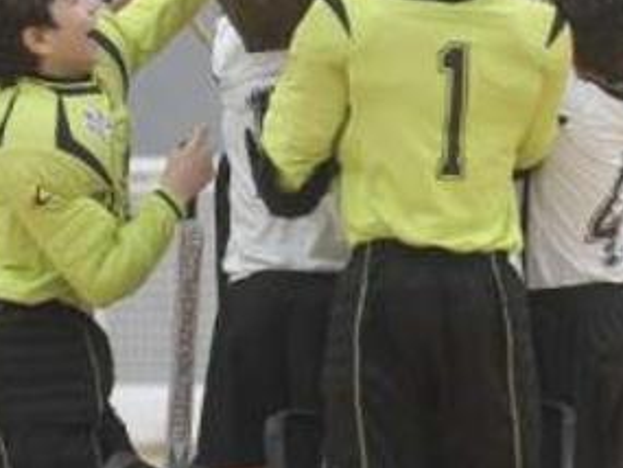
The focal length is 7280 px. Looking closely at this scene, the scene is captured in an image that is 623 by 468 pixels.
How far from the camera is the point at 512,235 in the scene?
1448 cm

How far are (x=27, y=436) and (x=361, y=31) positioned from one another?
4.30 ft

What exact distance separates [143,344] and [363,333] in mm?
18964

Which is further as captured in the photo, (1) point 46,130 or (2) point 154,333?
(2) point 154,333

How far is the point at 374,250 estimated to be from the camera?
1436 centimetres

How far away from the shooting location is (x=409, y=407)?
14.3 metres

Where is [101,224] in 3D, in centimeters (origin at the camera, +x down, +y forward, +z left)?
(-2, 1483, 43)

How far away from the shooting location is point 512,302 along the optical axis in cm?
1435

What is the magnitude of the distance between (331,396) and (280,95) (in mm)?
609

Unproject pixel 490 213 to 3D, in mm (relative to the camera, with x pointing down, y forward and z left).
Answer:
(-41, 14366, -354)

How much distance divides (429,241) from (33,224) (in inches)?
39.3

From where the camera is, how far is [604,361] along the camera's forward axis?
592 inches

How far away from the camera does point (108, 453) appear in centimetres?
1540

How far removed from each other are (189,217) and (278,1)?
691 millimetres

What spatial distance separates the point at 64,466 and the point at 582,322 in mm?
1118

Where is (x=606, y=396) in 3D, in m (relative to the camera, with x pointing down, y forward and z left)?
(0.34, 15.08, -0.61)

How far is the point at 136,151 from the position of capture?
41.1 m

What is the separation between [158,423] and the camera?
33.0 metres

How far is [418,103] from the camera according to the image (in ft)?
46.8
